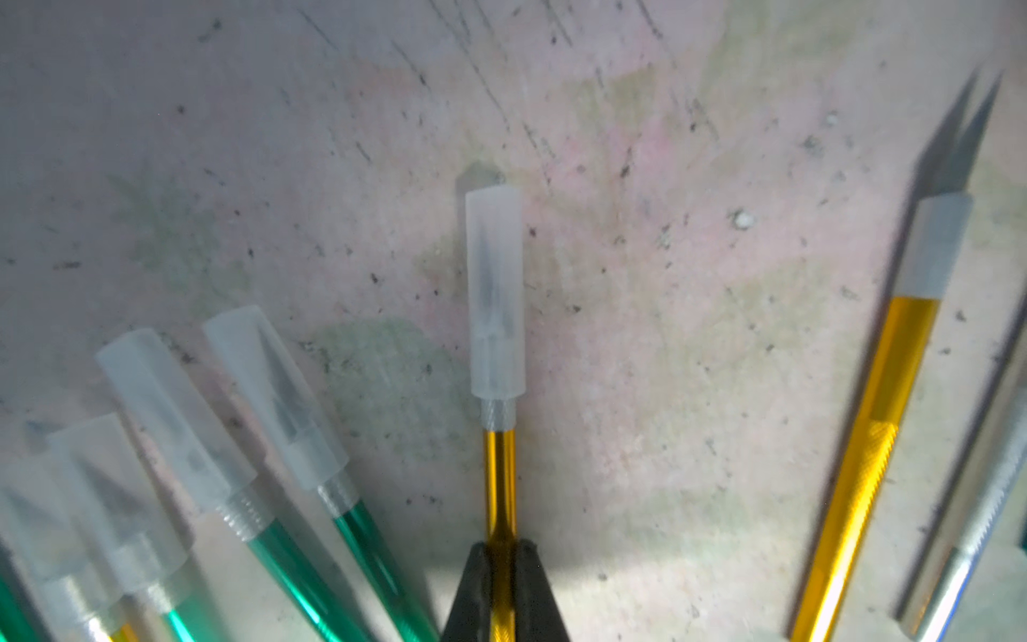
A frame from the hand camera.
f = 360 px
[INFO] the translucent whitish plastic cap at x=158, y=393 z distance from camera: 8 centimetres
